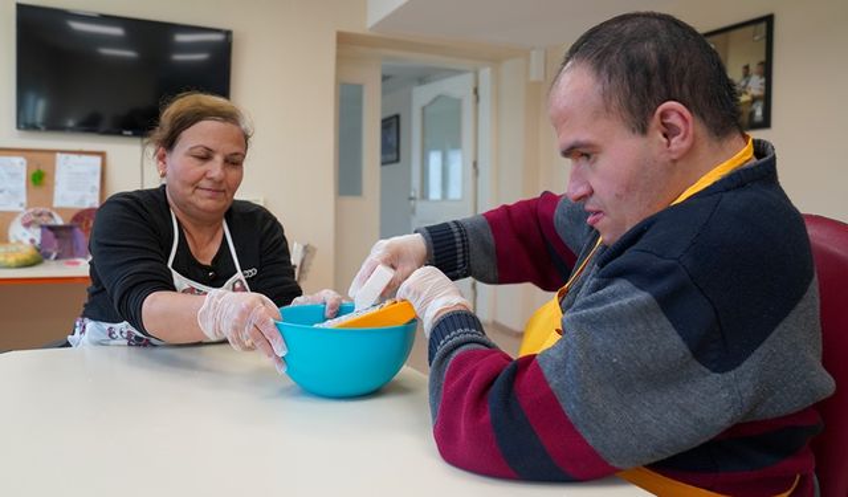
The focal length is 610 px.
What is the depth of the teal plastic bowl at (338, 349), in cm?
86.0
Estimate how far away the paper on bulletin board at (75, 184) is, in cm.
309.6
